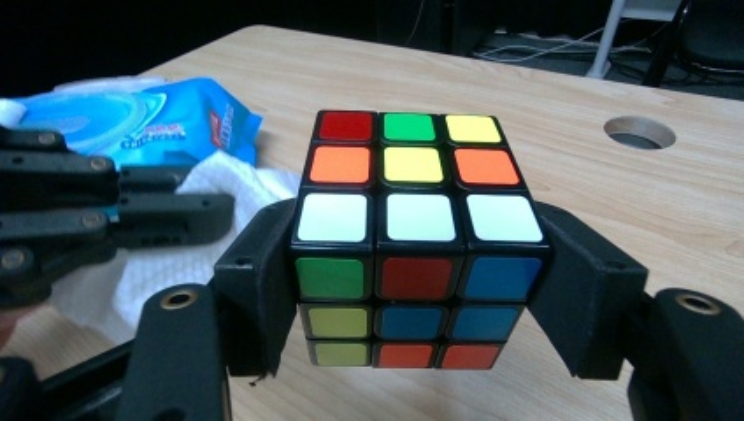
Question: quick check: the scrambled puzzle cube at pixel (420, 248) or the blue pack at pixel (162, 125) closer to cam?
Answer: Depth-wise, of the scrambled puzzle cube at pixel (420, 248) and the blue pack at pixel (162, 125), the nearer is the scrambled puzzle cube.

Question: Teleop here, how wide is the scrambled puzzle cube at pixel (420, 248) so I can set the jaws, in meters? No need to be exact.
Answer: The physical width of the scrambled puzzle cube at pixel (420, 248) comes out to 0.05 metres.

